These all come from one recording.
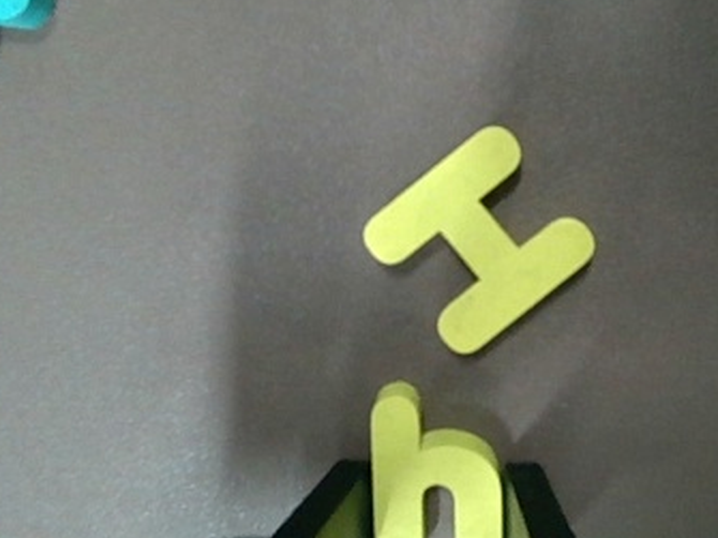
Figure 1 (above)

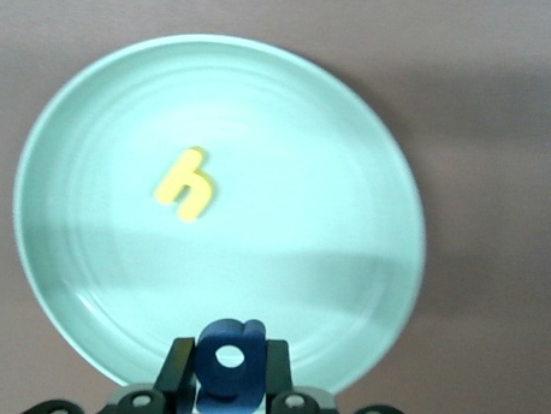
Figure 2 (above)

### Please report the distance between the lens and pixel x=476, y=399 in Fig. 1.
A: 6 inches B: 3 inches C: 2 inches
A

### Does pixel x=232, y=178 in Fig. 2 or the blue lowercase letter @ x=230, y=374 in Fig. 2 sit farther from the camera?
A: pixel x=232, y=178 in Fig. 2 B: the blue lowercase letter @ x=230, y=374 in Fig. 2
A

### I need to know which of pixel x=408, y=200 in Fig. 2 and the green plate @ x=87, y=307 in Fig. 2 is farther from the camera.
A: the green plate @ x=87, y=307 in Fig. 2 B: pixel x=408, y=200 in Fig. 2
A

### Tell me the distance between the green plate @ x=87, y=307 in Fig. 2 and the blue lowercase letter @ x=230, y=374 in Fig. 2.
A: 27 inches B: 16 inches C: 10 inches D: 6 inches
D

